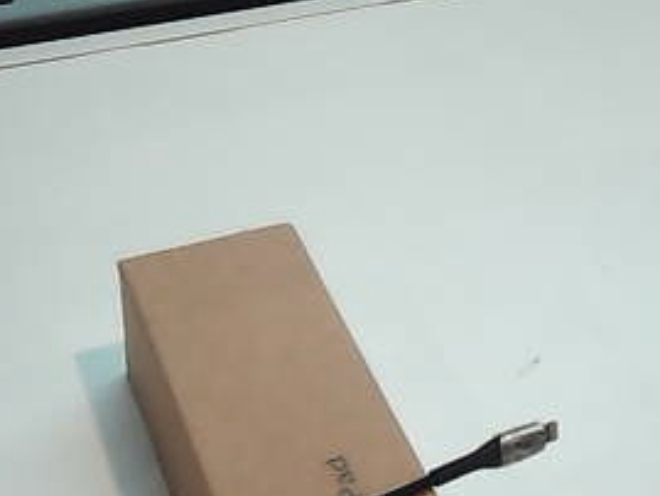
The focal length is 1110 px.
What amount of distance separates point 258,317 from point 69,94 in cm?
22.8

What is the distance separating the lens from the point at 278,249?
1.306ft

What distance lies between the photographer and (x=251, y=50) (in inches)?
23.25

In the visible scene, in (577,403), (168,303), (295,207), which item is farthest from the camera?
(295,207)

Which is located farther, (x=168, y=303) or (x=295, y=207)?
(x=295, y=207)

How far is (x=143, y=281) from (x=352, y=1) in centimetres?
30.2

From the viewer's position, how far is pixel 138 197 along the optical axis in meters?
0.51

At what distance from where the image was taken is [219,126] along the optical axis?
54.5 centimetres

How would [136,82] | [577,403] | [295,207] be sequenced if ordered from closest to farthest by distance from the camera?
[577,403]
[295,207]
[136,82]

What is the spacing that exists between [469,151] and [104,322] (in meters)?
0.20

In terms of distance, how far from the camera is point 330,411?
0.35 m

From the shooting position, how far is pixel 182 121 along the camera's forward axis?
546 mm

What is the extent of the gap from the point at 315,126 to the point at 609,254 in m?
0.15

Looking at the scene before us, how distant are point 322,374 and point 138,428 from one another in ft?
0.31

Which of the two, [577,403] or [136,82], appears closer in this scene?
[577,403]

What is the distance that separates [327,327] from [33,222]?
0.577ft

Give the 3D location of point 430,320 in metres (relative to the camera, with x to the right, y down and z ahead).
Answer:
(0.042, 0.031, 0.469)

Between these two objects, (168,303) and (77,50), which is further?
(77,50)

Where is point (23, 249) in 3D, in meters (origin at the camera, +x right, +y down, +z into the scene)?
(-0.132, 0.001, 0.476)

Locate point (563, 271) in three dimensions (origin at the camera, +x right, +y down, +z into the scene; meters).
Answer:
(0.104, 0.010, 0.497)

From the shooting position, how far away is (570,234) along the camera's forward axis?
0.51 metres

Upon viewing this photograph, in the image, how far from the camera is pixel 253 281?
0.39 meters

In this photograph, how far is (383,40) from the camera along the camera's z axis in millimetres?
609
